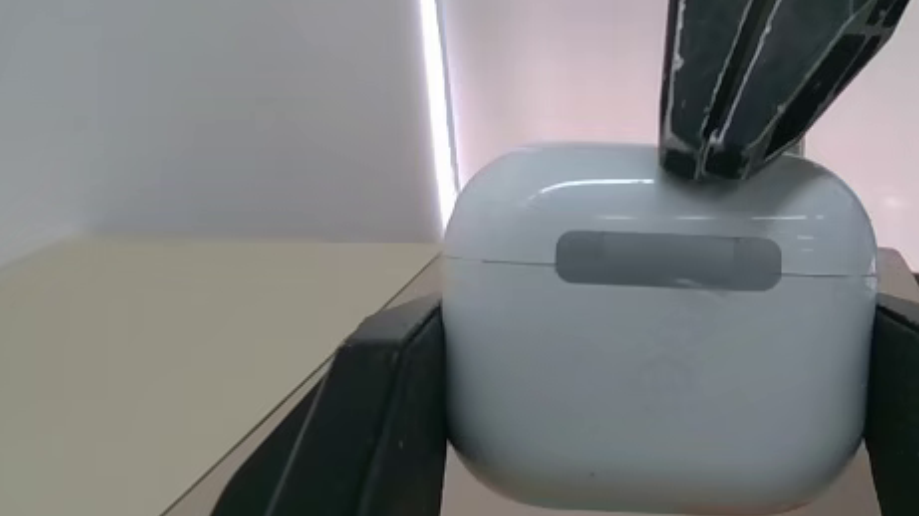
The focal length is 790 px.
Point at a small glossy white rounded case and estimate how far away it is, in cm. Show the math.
Position in the image: (660, 335)
Edges: (444, 321), (870, 336)
Span in the image = √((870 - 444)² + (336 - 321)²) = 426 px
Actual span ≈ 4.8 cm
Depth = focal length × actual span / span in the image = 790 × 4.8 / 426 = 8.9 cm
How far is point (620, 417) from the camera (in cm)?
8.8
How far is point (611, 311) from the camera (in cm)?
8.7
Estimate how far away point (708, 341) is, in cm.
8.6
